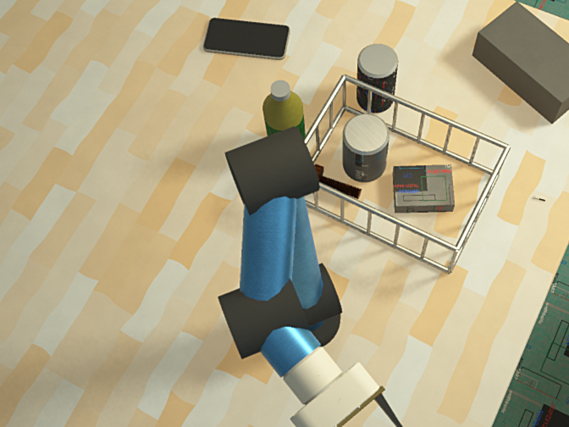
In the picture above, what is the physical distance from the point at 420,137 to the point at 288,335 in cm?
56.5

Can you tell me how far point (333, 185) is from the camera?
1.341m

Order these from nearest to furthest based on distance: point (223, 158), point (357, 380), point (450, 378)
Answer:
point (357, 380), point (450, 378), point (223, 158)

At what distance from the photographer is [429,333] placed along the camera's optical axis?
1.266 meters

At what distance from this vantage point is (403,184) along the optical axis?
1.336m

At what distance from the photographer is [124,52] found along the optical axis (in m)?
1.507

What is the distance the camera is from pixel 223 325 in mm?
1293

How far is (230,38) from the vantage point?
1.495 m

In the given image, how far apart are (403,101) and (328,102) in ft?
0.395

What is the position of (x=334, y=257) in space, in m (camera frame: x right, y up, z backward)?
(0.080, -0.072, -1.325)

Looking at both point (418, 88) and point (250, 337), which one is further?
point (418, 88)

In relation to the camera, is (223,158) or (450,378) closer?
(450,378)

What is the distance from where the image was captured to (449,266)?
4.177ft

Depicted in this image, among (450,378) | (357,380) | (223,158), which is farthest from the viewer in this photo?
(223,158)

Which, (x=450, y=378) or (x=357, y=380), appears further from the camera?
(x=450, y=378)

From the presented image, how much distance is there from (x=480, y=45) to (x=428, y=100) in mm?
129

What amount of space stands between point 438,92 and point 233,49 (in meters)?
0.376

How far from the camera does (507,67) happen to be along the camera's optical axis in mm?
1388

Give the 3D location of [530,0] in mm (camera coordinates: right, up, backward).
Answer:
(731, 633, -2420)

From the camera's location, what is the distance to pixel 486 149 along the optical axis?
1.383 metres

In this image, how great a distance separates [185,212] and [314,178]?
0.504 meters

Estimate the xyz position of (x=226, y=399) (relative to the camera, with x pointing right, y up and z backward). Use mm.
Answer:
(-88, -283, -1248)

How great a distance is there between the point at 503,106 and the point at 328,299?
0.511 meters
